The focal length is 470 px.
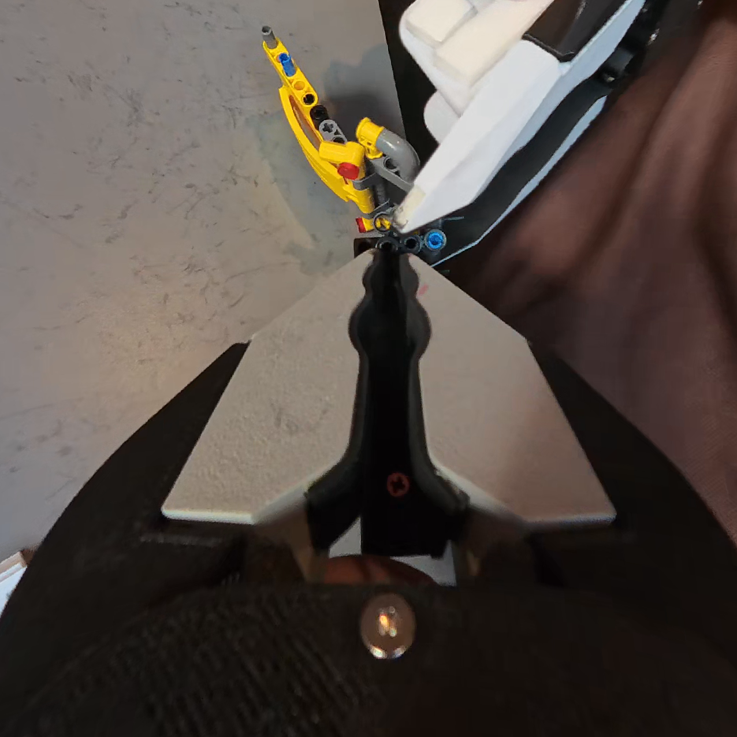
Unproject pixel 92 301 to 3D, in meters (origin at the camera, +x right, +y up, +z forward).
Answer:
(-0.102, 0.028, 0.178)

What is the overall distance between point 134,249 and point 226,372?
0.415 feet

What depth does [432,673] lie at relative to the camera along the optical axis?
2.02 inches

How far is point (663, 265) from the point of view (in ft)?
0.68

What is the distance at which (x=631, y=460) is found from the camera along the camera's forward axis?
7.3cm

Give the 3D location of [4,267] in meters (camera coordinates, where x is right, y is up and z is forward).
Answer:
(-0.128, 0.038, 0.168)

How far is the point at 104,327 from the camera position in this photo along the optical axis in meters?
0.18

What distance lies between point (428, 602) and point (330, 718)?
0.01 metres

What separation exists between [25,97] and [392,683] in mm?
235

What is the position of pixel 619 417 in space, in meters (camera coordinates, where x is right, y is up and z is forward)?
(0.043, -0.007, 0.079)

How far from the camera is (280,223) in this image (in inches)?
8.45

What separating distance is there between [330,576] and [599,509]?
134 mm

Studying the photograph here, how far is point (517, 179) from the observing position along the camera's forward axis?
173mm

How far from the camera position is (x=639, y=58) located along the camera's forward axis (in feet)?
0.49

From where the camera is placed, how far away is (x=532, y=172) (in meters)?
0.17

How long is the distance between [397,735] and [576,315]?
0.22 metres

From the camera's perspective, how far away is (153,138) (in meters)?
0.20
